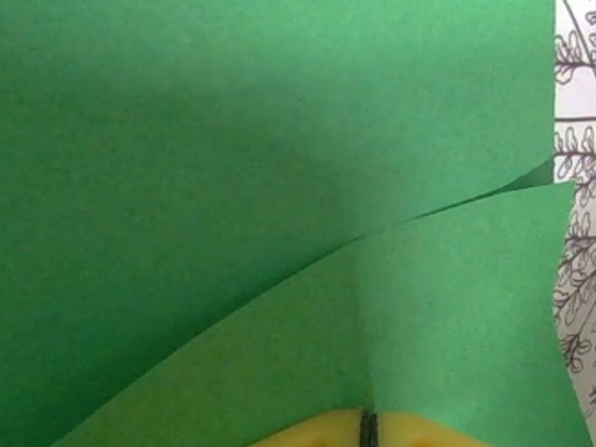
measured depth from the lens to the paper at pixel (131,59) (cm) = 6.4
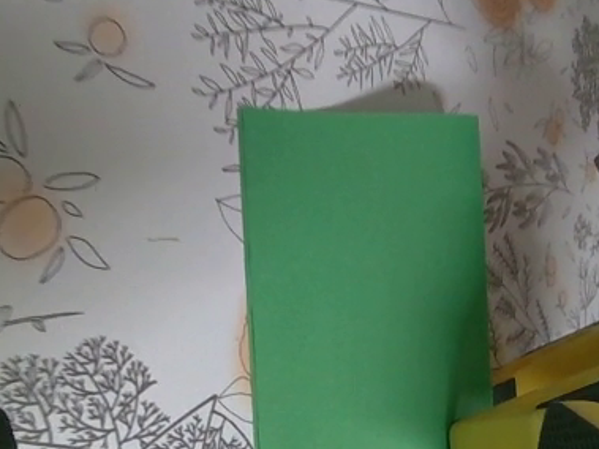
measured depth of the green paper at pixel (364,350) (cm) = 17.7
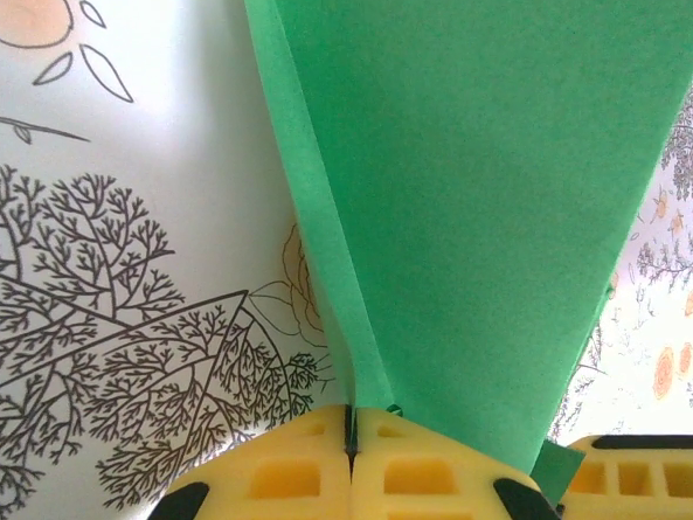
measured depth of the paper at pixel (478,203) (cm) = 8.3
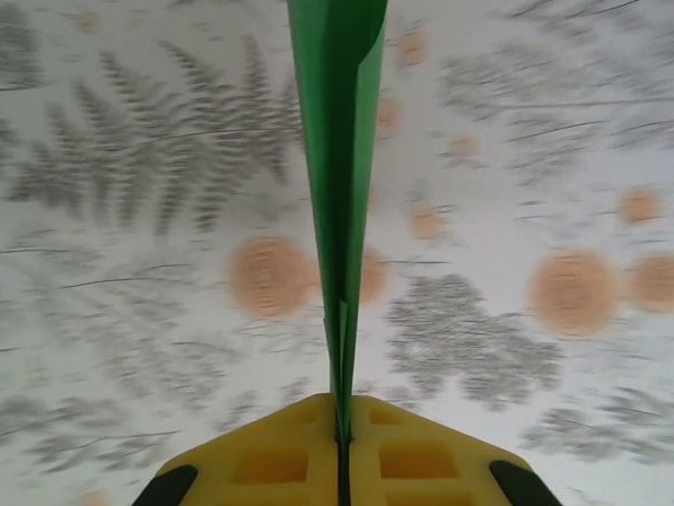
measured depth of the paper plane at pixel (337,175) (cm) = 7.9
